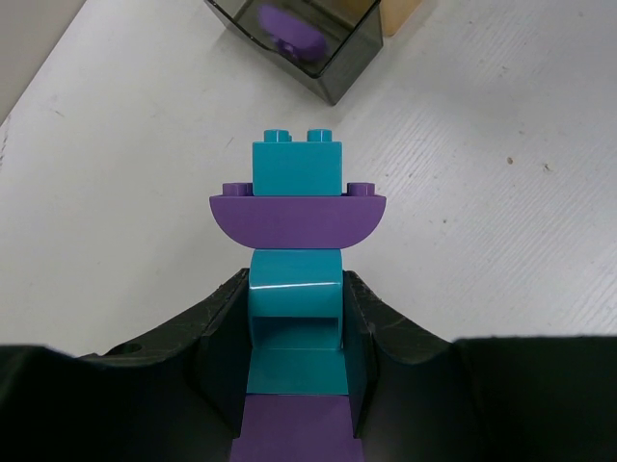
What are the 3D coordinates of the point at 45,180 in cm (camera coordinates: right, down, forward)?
(-30.8, -6.5, 43.4)

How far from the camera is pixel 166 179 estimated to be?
389 millimetres

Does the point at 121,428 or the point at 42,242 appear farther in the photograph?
the point at 42,242

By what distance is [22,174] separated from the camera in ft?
1.457

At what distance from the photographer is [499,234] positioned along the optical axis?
301 millimetres

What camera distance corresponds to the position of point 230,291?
0.119m

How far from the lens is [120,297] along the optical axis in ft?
1.282

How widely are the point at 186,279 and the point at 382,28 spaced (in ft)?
0.966

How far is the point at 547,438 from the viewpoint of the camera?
0.093 feet

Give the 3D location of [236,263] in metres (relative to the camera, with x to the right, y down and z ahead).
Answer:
(-0.071, 0.026, 0.359)

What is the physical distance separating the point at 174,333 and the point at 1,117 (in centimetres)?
53.7

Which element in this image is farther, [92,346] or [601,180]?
[92,346]

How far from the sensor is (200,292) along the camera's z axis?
0.367 meters

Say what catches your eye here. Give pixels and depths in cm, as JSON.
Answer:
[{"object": "dark container", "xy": [333, 72], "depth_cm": 29.9}, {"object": "purple lego", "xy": [289, 34], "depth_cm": 35.6}]

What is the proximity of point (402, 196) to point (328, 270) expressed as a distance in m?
0.213

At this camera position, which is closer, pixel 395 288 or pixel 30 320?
pixel 395 288

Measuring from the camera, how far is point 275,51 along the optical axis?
318 millimetres

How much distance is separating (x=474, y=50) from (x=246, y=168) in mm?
228
